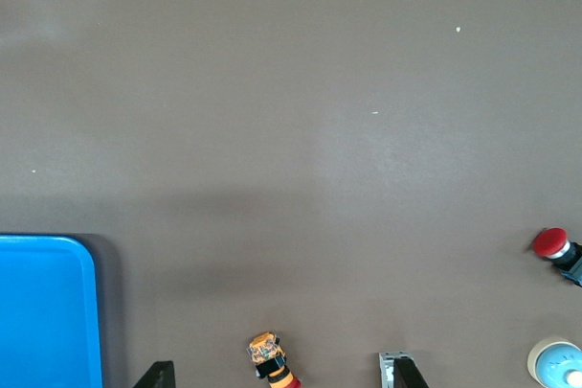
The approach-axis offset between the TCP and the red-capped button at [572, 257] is 10in.
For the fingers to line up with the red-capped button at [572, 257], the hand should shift 12in right.
